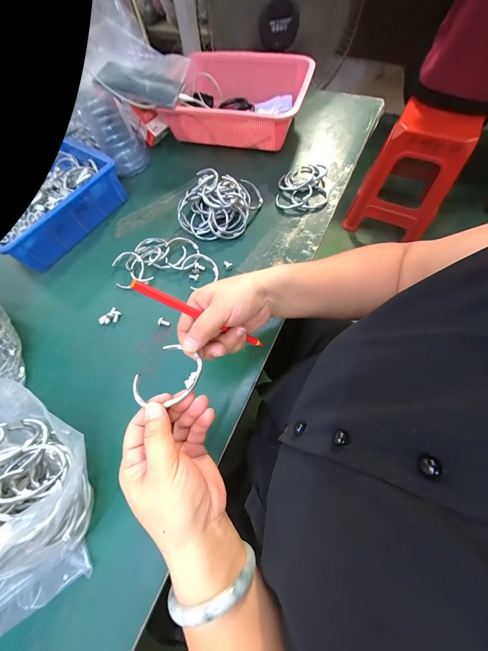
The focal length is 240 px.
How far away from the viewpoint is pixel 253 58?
1.643ft

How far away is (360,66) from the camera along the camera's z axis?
1.51 m

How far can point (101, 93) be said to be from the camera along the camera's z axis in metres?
0.46

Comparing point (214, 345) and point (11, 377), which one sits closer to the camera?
point (214, 345)

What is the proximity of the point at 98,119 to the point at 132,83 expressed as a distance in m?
0.09

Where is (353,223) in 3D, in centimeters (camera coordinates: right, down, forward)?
(59.7, -55.5, 132.2)

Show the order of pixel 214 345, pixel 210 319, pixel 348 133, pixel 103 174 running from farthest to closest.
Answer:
1. pixel 348 133
2. pixel 103 174
3. pixel 214 345
4. pixel 210 319

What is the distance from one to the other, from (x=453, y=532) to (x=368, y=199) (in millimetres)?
1406

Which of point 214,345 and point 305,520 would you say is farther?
point 214,345

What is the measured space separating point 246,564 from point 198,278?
1.126 ft

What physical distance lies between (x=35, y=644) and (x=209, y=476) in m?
0.26

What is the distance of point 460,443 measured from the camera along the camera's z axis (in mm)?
124

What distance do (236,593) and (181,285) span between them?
1.162 feet

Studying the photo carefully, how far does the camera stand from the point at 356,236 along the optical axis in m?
1.34

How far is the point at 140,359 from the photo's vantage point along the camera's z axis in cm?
35.5

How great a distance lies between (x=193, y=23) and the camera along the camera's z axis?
19.23 inches

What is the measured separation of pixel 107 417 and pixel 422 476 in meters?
0.34

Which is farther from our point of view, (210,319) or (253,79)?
(253,79)

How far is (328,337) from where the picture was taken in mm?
462

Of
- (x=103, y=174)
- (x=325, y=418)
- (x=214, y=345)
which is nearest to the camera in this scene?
(x=325, y=418)

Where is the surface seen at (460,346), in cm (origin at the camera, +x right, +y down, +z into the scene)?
(13.3, 1.3, 14.8)

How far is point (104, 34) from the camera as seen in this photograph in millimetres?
490

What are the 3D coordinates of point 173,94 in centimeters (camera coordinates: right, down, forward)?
(-12.8, -42.1, 44.1)
